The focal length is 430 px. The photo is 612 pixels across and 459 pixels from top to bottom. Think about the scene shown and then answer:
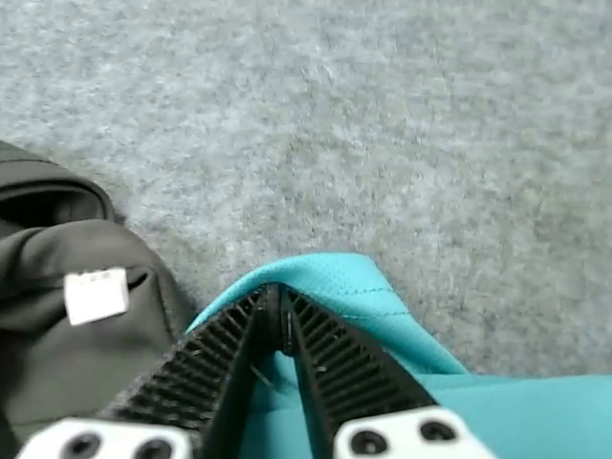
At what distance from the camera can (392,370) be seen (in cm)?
9.3

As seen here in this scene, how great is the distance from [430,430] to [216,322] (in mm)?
57

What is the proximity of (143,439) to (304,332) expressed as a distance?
0.048 metres

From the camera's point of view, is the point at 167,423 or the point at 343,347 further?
the point at 343,347

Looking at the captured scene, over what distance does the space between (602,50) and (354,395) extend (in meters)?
0.186

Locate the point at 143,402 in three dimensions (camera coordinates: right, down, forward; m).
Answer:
(-0.029, 0.035, 0.085)

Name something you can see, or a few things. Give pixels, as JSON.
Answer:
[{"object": "white label", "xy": [95, 295]}]

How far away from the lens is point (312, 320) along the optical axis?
113 millimetres

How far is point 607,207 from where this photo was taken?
16.1cm

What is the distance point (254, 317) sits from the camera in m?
0.118

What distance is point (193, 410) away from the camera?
0.270ft

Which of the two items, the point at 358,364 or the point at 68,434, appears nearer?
the point at 68,434

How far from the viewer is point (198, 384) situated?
9.0 cm

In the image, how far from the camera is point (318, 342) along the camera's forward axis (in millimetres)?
103

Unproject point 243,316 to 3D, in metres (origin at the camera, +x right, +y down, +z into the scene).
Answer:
(-0.013, 0.025, 0.116)

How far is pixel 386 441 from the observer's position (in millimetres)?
72

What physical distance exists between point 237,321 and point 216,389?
0.027 m
